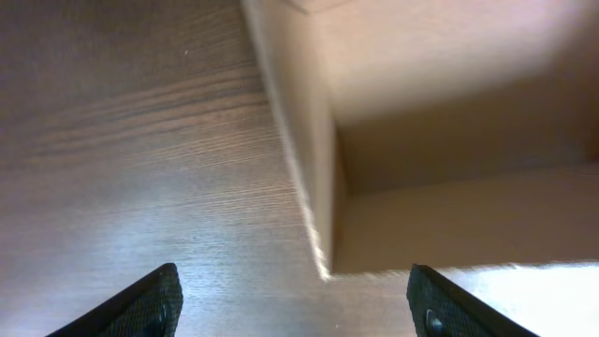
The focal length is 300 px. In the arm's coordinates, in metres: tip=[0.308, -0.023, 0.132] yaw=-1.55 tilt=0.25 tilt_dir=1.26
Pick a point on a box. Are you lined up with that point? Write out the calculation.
Box: at (433, 96)
Where the gripper would land: (343, 152)
Error right in the image: about 0.056 m
Error up in the image: about 0.042 m
Image right, in the arm's axes = (cos(yaw), sin(yaw)) = (cos(-1.55), sin(-1.55)) = (0.021, -1.000)
Image up, in the arm's axes = (-sin(yaw), cos(yaw)) = (1.000, 0.021)
Move = error right * image right + error up * image up = 0.056 * (0.021, -1.000) + 0.042 * (1.000, 0.021) = (0.043, -0.055) m
New position = tip + move = (0.308, -0.023) + (0.043, -0.055) = (0.351, -0.078) m
Distance to move = sqrt(0.043^2 + (-0.055)^2) = 0.070 m
Lined up (within 0.02 m)? 0.070 >= 0.02, so no
